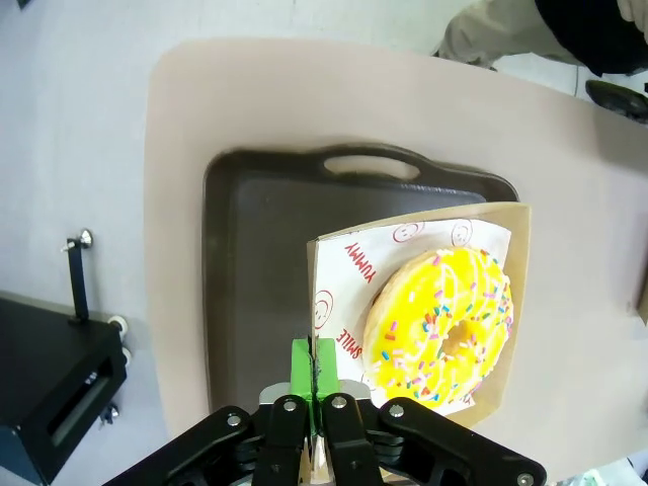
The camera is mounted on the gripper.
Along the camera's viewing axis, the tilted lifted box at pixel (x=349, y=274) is 16 centimetres out.
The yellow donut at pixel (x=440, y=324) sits 16 centimetres from the camera.
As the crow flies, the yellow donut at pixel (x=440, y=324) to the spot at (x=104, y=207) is 132 centimetres.
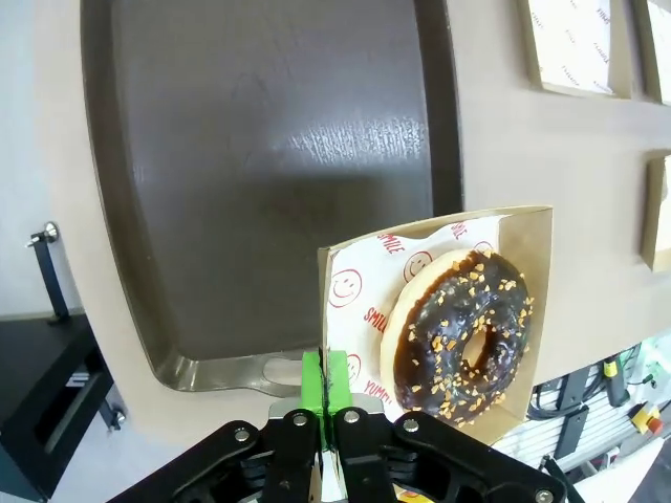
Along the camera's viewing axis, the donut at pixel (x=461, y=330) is 16 centimetres out.
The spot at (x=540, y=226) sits 18 centimetres from the camera.
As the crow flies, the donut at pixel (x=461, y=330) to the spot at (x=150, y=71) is 29 centimetres.
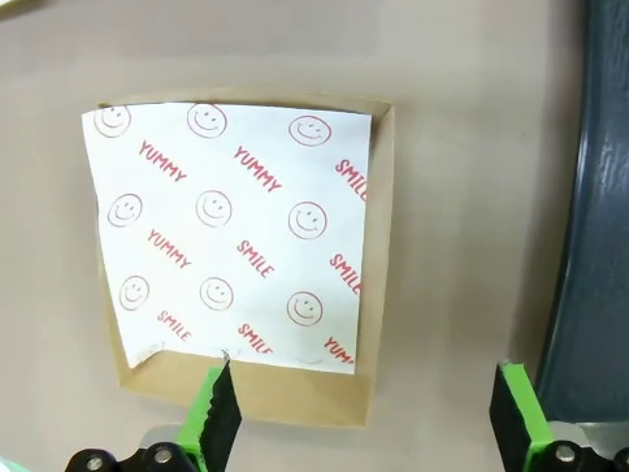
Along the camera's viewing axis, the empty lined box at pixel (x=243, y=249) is 23 centimetres out.
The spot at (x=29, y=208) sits 25 centimetres from the camera.
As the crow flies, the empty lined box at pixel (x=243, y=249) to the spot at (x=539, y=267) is 14 centimetres.
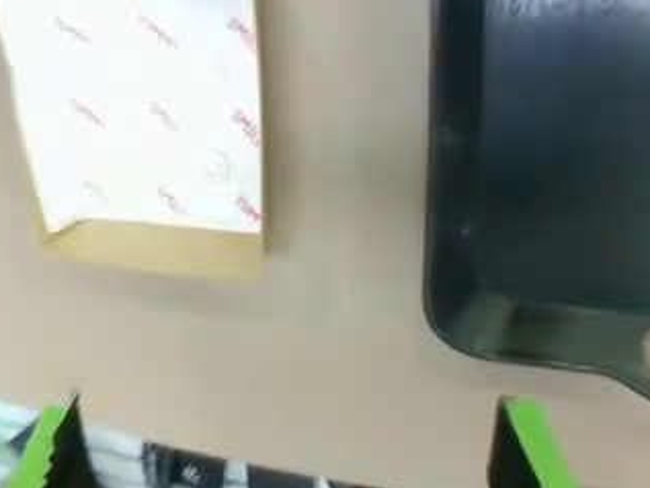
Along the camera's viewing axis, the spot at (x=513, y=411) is 12 centimetres out.
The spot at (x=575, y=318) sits 33 centimetres from the camera.
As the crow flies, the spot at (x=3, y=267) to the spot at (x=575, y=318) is 33 centimetres.
